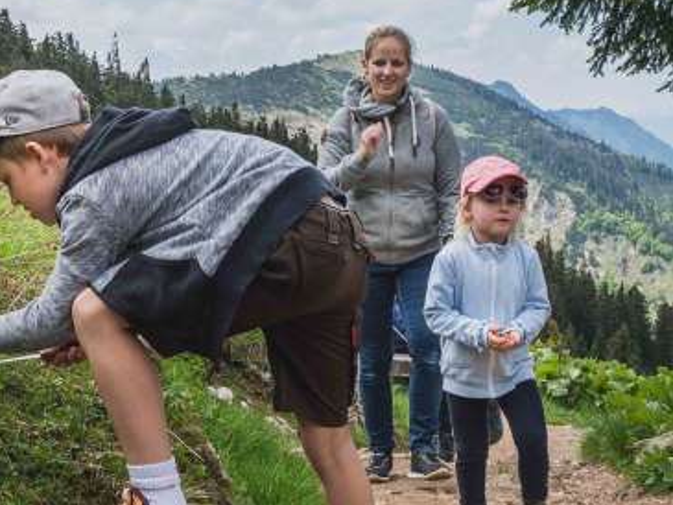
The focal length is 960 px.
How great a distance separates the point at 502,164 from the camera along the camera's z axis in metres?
4.93

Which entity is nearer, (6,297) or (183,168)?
(183,168)

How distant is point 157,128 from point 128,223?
1.04ft

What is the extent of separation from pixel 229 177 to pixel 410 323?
336 centimetres

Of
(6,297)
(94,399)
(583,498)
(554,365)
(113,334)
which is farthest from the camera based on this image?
(554,365)

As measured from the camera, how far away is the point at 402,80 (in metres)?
5.85

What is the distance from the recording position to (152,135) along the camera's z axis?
9.16 feet

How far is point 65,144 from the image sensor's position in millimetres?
2821

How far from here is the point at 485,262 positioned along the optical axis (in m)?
4.98

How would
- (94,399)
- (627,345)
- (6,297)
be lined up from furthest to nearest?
(627,345) > (6,297) > (94,399)

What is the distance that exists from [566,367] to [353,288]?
30.4 feet

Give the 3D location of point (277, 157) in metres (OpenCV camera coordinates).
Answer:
(-0.18, -0.28, 2.89)

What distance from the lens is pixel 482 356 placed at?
4.83 metres

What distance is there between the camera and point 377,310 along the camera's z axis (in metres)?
6.08

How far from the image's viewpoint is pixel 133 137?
108 inches

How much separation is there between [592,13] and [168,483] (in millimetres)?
6191

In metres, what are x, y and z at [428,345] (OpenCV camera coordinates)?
(0.57, 0.58, 6.01)

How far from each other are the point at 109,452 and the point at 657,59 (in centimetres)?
641

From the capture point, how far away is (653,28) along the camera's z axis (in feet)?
26.0

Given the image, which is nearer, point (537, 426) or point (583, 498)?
point (537, 426)

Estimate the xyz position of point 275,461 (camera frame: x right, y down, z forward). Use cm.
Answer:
(-32, 110, 503)

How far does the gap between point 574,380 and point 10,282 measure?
316 inches
